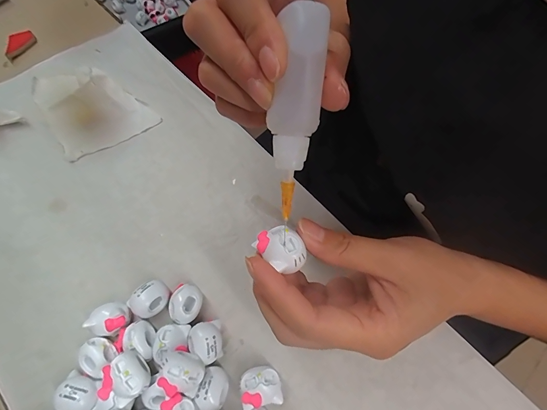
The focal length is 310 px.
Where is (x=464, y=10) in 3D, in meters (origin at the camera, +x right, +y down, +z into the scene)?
(0.107, -0.109, 0.175)

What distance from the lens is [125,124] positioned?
0.28 m

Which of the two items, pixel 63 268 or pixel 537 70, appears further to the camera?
pixel 63 268

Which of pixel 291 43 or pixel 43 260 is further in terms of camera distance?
pixel 43 260

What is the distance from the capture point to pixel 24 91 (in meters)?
0.29

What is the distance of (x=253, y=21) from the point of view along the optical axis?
0.403ft

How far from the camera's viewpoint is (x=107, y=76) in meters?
0.30

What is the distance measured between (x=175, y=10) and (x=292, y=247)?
713 mm

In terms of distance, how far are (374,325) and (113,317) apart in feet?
0.53

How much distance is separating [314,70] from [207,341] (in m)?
0.17

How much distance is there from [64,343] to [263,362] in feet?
0.45

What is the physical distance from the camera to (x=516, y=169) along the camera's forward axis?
7.06 inches

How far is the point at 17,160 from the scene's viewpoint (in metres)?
0.27

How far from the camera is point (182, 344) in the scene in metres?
0.20

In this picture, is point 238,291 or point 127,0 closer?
point 238,291

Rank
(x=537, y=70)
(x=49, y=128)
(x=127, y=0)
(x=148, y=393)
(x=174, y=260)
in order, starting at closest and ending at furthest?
(x=537, y=70)
(x=148, y=393)
(x=174, y=260)
(x=49, y=128)
(x=127, y=0)

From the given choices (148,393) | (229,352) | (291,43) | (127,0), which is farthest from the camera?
(127,0)

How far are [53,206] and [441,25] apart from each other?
0.992 ft

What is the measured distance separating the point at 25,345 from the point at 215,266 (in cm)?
13.4

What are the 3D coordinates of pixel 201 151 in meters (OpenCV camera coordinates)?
(-0.061, -0.046, 0.268)

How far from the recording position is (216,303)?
0.746 feet

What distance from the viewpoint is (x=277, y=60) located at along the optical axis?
12.3 cm

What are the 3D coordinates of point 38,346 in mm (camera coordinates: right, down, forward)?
(-157, 95, 212)
